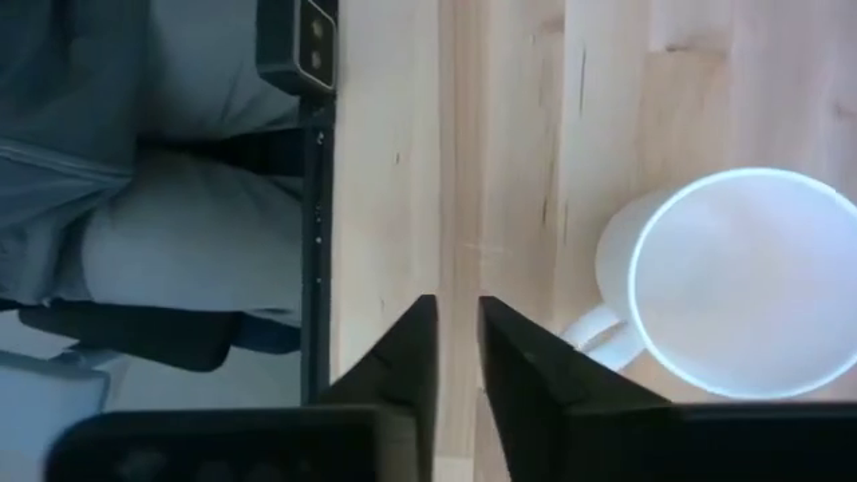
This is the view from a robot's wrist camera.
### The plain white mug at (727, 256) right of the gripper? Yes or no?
yes

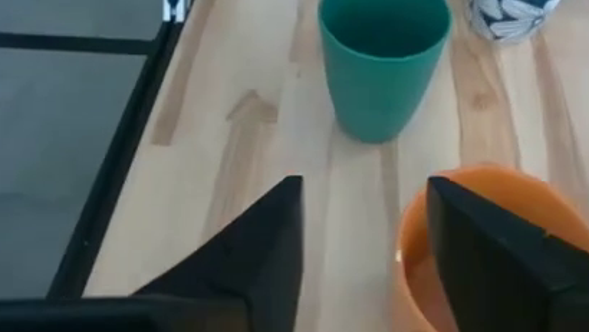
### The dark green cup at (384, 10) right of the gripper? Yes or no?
yes

